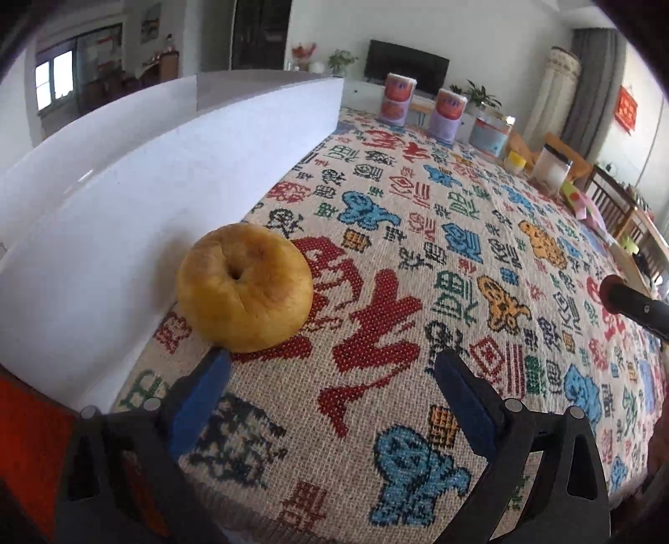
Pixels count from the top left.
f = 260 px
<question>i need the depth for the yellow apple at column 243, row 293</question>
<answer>The yellow apple at column 243, row 293 sits about 10.9cm away.</answer>
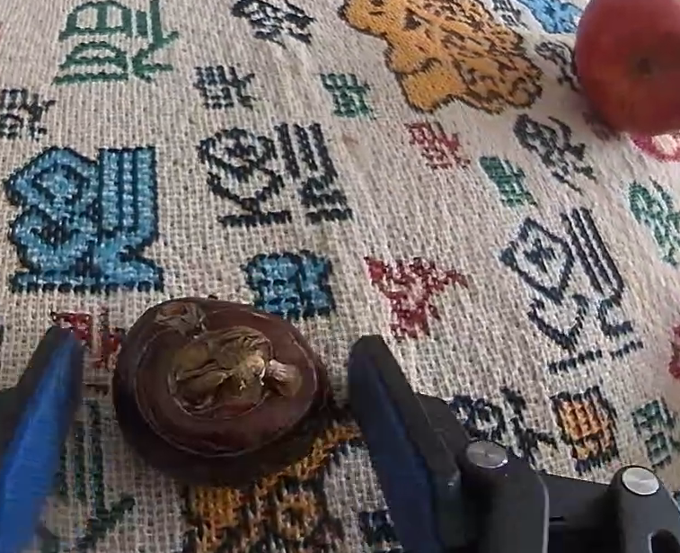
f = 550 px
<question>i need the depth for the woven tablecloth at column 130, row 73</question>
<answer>The woven tablecloth at column 130, row 73 sits about 17.0cm away.</answer>
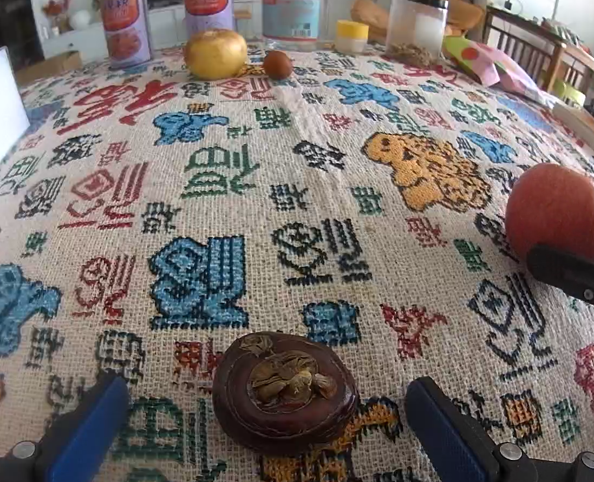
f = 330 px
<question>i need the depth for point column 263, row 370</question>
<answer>Point column 263, row 370 sits about 9.0cm away.</answer>
